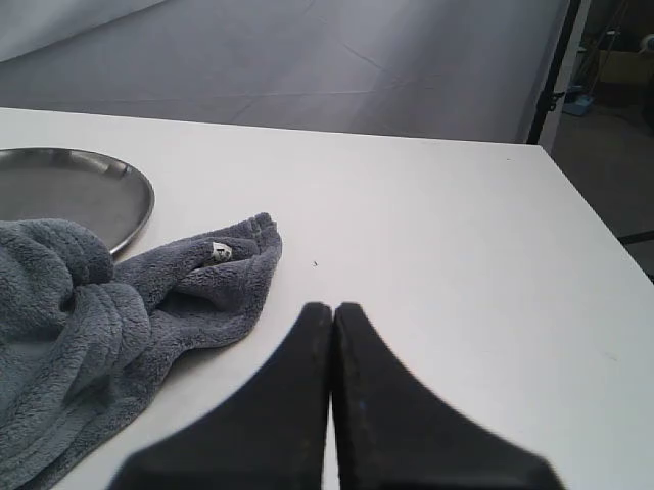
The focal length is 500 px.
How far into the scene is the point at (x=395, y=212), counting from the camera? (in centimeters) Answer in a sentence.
The point at (x=395, y=212) lies at roughly 52.0 cm from the camera.
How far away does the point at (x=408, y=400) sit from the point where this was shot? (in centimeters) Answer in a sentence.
From the look of it, the point at (x=408, y=400) is 7.4 cm from the camera.
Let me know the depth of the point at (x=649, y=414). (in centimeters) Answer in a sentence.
The point at (x=649, y=414) appears at a camera distance of 32.8 cm.
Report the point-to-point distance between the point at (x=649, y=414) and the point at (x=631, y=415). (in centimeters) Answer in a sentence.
In the real scene, the point at (x=649, y=414) and the point at (x=631, y=415) are separated by 1.3 cm, point to point.
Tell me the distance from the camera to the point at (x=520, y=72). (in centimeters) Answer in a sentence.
The picture puts the point at (x=520, y=72) at a depth of 110.4 cm.
